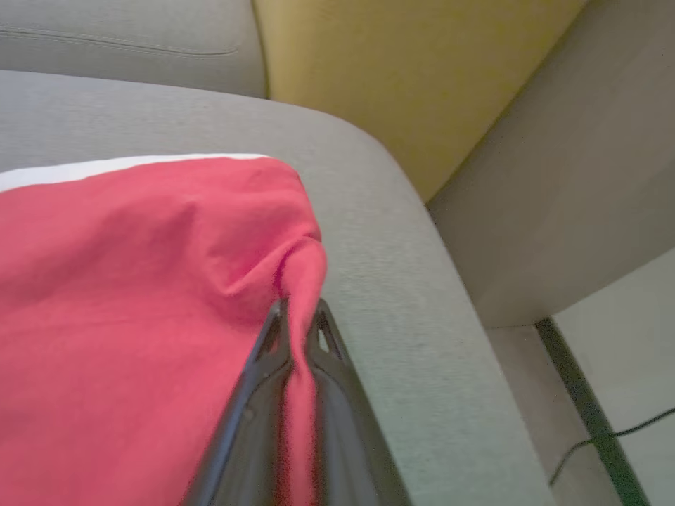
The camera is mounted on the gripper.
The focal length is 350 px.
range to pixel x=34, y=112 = 21.3 cm
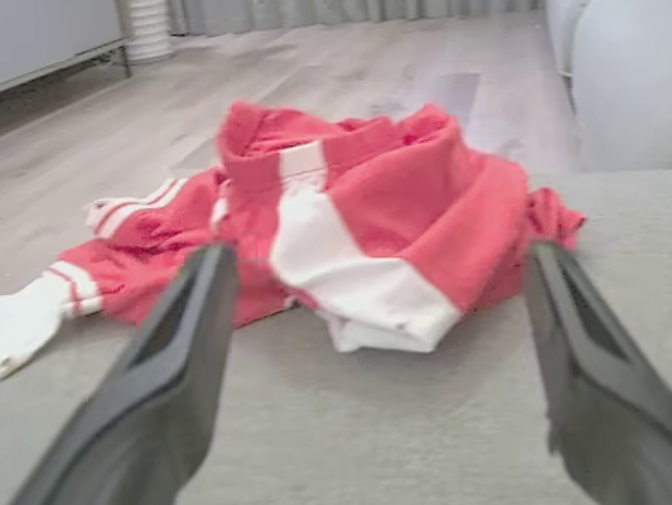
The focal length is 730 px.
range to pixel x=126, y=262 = 44.3 cm
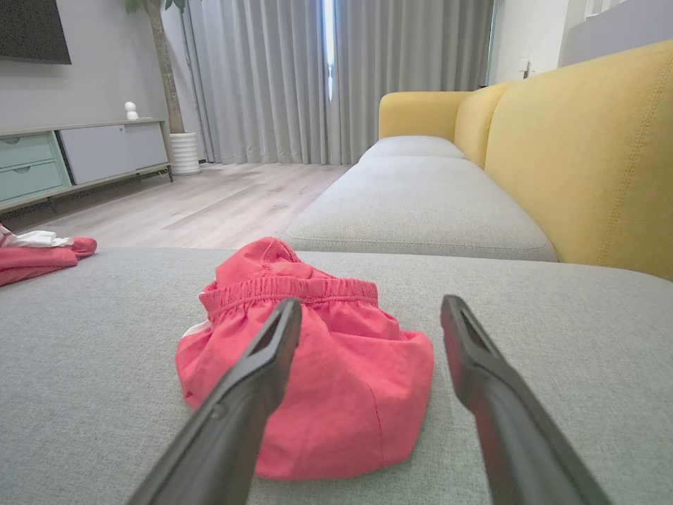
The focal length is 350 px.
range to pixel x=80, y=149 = 226.3 cm
